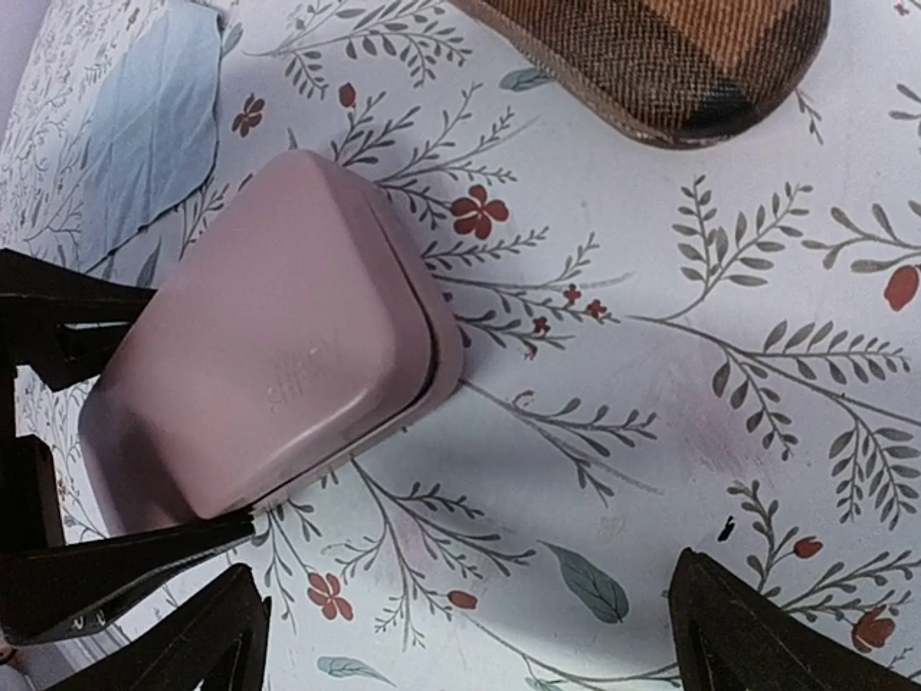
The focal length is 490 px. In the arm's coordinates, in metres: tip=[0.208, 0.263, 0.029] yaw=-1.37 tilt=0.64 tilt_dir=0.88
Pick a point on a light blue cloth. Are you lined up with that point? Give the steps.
Light blue cloth: pixel (154, 125)
Going straight down, the gripper lands at: (506, 557)
Offset right in the picture ~ -0.169 m
Offset up in the picture ~ 0.164 m
Picture right, in the arm's axes = (cos(yaw), sin(yaw)) = (cos(-1.37), sin(-1.37)) = (0.199, -0.980)
Picture up, in the arm's axes = (-sin(yaw), cos(yaw)) = (0.980, 0.199)
Move = offset right * picture right + offset up * picture up = -0.169 * (0.199, -0.980) + 0.164 * (0.980, 0.199) = (0.127, 0.198) m
New position = tip + move = (0.208, 0.263) + (0.127, 0.198) = (0.335, 0.461) m
Length of the move = sqrt(0.127**2 + 0.198**2) = 0.235 m
Lined up (within 0.02 m)? 0.235 >= 0.02, so no
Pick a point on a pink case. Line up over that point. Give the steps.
Pink case: pixel (298, 337)
Going straight down, the gripper lands at: (506, 557)
Offset right in the picture ~ -0.033 m
Offset up in the picture ~ 0.055 m
Picture right, in the arm's axes = (cos(yaw), sin(yaw)) = (cos(-1.37), sin(-1.37)) = (0.199, -0.980)
Picture up, in the arm's axes = (-sin(yaw), cos(yaw)) = (0.980, 0.199)
Move = offset right * picture right + offset up * picture up = -0.033 * (0.199, -0.980) + 0.055 * (0.980, 0.199) = (0.047, 0.043) m
New position = tip + move = (0.208, 0.263) + (0.047, 0.043) = (0.255, 0.306) m
Length of the move = sqrt(0.047**2 + 0.043**2) = 0.064 m
Lined up before the move (within 0.02 m)? 0.064 >= 0.02, so no
